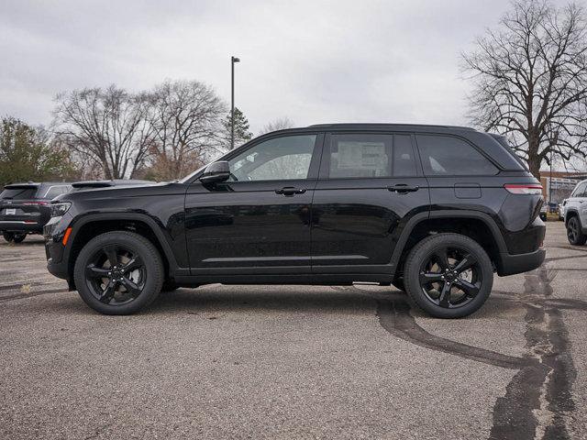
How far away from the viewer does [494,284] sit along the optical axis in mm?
7398

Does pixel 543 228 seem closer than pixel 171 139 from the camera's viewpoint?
Yes

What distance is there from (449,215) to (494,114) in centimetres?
3711

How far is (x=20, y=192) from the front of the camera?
1520cm

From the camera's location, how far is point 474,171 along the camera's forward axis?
5.39 meters

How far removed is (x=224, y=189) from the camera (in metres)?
5.35

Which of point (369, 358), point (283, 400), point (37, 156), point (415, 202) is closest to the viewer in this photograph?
point (283, 400)

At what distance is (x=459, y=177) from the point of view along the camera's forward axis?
5336mm

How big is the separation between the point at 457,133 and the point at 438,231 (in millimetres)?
950

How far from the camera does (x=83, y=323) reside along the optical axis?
5.11 metres

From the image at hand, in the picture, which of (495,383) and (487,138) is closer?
(495,383)

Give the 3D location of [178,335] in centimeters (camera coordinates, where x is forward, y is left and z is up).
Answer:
(465, 92, -92)

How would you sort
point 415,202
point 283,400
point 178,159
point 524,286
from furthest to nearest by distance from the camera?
1. point 178,159
2. point 524,286
3. point 415,202
4. point 283,400

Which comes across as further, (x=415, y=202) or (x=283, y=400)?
(x=415, y=202)

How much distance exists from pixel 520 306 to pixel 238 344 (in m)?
3.13

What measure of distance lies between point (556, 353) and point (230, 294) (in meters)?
3.67

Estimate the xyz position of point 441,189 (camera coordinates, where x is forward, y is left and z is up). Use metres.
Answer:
(5.29, -1.35, 0.28)

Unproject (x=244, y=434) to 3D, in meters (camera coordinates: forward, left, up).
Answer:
(2.71, 0.23, -1.01)

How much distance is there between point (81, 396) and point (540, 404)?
2491 mm

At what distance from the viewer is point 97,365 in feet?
12.5

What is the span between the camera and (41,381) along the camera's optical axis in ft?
11.4

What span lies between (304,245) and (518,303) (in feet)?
8.10

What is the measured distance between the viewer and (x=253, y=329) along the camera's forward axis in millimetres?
4855
